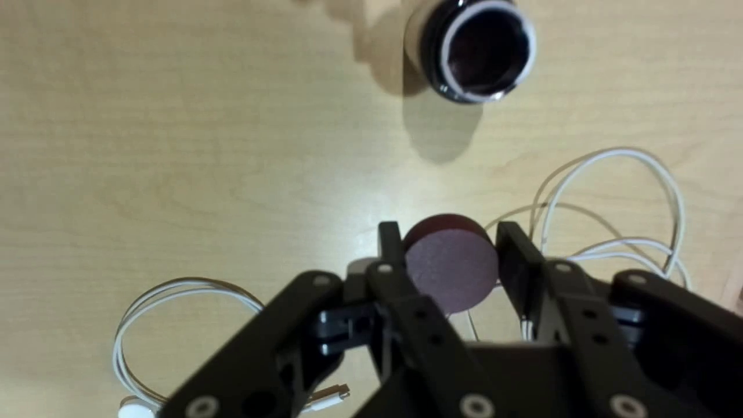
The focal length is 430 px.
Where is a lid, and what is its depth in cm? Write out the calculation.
Position in the image: (451, 271)
Endpoints: (426, 218), (477, 304)
Size in the image = sqrt((477 - 426)**2 + (304 - 218)**2) = 100 px
True size ~ 3.9 cm
Depth = focal length * true size / size in the image = 430 * 3.9 / 100 = 16.8 cm
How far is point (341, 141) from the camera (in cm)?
26.5
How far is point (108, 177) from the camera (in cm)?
26.9
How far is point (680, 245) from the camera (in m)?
0.31
